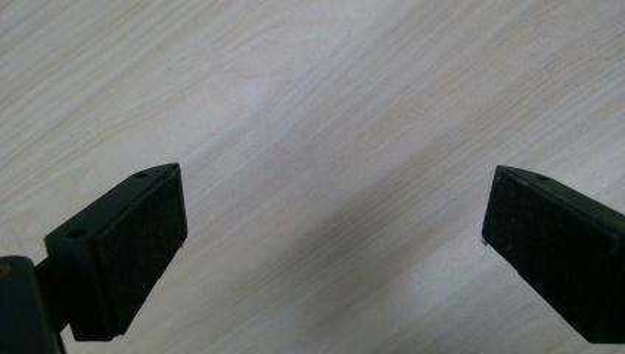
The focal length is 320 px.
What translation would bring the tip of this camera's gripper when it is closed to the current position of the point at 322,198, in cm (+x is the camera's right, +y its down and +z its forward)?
(-0.6, 0.4, 3.6)

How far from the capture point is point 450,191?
142 mm

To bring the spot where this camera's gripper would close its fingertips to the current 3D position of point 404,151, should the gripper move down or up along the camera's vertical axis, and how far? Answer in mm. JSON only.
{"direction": "up", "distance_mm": 18}

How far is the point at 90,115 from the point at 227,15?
90 mm

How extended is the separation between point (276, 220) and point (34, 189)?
13.4 cm

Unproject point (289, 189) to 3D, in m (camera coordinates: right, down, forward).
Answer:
(-0.010, 0.006, 0.151)

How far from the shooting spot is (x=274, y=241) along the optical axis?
150 mm

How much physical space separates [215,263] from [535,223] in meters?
0.129

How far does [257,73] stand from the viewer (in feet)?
0.519

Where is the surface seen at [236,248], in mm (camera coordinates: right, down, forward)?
(-35, 34, 152)

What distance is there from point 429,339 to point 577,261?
90mm

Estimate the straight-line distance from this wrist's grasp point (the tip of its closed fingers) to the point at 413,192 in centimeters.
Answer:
4.7

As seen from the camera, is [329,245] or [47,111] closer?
[329,245]

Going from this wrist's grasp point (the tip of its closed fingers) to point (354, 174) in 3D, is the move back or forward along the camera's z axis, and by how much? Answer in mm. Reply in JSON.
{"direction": "forward", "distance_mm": 35}

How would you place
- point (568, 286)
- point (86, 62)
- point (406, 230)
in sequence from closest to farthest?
point (568, 286) → point (406, 230) → point (86, 62)

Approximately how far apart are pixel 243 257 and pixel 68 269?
94mm

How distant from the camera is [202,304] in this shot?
0.152 meters

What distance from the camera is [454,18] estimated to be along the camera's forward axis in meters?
0.149

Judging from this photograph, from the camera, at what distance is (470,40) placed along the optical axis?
0.147 m

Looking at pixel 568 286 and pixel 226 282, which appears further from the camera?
pixel 226 282

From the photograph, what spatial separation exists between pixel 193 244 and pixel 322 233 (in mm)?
63

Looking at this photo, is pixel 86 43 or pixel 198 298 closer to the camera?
pixel 198 298

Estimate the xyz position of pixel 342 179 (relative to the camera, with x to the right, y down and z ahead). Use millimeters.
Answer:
(15, 1, 148)

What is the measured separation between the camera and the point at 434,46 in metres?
0.149

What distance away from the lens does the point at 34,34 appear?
0.584 feet

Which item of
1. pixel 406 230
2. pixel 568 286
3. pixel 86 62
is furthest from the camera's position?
pixel 86 62

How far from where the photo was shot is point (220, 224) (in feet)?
0.505
